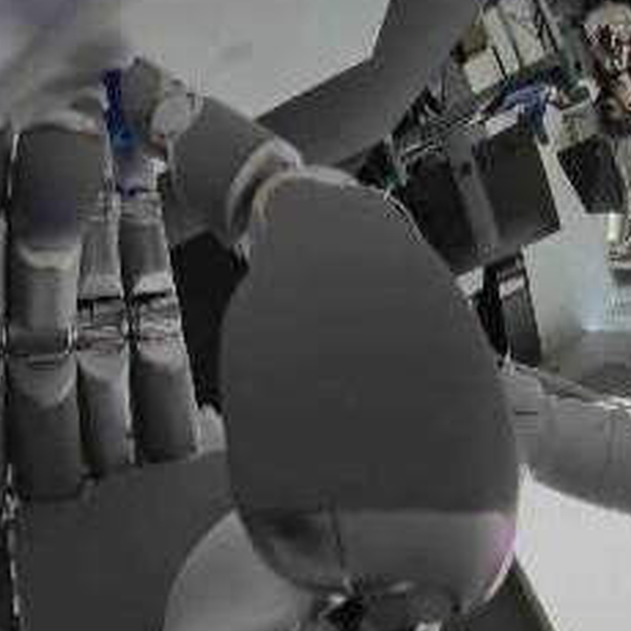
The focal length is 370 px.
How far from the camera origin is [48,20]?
0.216 feet

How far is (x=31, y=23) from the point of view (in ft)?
0.206

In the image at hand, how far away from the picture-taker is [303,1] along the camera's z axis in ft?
0.416

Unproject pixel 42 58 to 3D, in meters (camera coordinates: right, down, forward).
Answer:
(-0.077, -0.060, 0.075)

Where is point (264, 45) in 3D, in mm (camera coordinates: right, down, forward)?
(-18, -95, 144)

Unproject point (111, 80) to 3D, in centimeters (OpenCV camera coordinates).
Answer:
(-6.3, -6.0, 9.5)

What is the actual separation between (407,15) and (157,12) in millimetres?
166

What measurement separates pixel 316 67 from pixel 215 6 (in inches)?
4.36

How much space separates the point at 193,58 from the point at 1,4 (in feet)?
0.254

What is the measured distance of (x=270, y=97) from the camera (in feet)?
0.674

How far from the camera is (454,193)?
46.38 inches

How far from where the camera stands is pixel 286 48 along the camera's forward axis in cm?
15.8

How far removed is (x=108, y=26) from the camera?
7.8cm

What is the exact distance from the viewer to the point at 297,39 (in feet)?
0.514

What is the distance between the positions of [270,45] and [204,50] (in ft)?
0.122

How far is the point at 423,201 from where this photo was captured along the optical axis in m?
1.238

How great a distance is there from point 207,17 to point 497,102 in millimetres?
1231
